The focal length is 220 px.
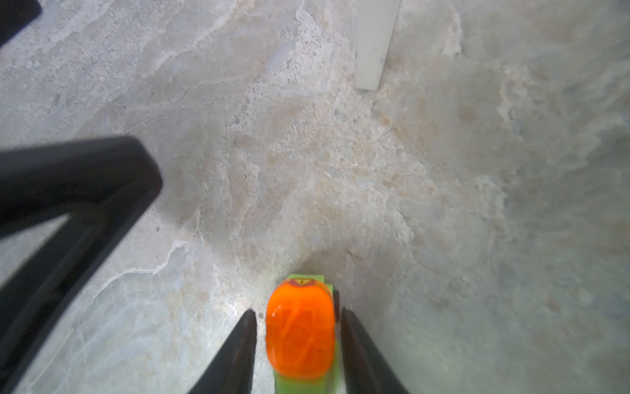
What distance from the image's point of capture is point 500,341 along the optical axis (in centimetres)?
9.6

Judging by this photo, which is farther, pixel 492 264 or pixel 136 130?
pixel 136 130

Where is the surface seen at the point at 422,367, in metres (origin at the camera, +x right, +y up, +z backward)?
(0.057, -0.073, -0.100)

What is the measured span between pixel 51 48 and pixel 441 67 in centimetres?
26.0

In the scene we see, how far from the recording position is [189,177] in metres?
0.13

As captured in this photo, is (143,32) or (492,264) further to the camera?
(143,32)

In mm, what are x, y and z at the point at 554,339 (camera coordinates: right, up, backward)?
(108, -56, -93)

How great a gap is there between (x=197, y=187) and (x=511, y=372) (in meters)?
0.17

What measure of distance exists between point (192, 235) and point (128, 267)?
0.152 feet

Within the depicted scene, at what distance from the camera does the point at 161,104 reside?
139 mm

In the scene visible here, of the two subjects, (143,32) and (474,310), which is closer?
(474,310)

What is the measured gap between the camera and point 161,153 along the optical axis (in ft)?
0.45

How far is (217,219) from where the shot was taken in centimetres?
12.5

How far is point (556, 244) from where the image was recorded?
0.312ft

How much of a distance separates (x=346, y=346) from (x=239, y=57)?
14.8cm

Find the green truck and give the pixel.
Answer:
(300, 335)

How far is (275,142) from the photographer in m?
0.12

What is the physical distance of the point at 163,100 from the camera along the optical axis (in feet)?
0.46
